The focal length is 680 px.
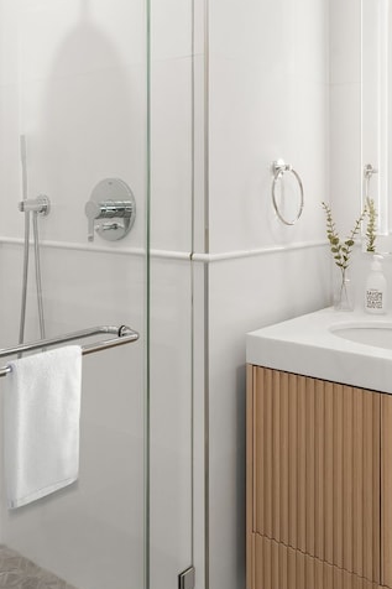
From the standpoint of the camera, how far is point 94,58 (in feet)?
5.06

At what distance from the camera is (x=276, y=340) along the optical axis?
6.21 feet

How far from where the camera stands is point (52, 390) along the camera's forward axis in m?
1.53

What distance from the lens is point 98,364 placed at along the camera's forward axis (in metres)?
1.67

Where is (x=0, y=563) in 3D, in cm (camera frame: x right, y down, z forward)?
(-39, 53, 149)

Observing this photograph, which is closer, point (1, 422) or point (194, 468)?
point (1, 422)

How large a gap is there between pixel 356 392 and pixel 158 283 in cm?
57

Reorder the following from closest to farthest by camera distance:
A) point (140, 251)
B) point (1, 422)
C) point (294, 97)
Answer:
point (1, 422) → point (140, 251) → point (294, 97)

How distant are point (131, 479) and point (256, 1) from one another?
1.39 m

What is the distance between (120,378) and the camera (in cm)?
175

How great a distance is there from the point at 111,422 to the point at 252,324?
552 millimetres

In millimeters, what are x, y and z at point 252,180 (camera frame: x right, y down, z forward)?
(172, -347, 2023)

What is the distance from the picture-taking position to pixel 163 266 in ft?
6.02

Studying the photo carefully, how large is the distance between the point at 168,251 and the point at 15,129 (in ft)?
1.92

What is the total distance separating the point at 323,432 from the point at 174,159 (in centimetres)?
82

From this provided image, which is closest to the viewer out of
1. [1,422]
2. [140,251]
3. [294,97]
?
[1,422]

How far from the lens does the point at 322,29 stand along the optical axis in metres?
2.26

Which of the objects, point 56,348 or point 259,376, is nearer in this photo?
point 56,348

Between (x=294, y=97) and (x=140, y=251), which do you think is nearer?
(x=140, y=251)

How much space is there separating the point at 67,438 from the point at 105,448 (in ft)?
0.53

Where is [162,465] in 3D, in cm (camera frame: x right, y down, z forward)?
(-9, 45, 192)

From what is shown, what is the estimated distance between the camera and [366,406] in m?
1.73

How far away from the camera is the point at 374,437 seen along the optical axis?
173 cm
